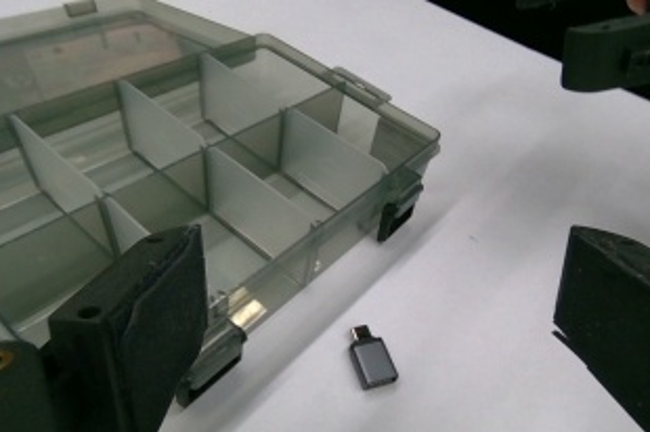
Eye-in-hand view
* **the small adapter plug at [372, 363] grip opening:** 1.5 cm
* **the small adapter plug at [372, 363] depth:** 18.1 cm
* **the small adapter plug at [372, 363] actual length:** 2.7 cm
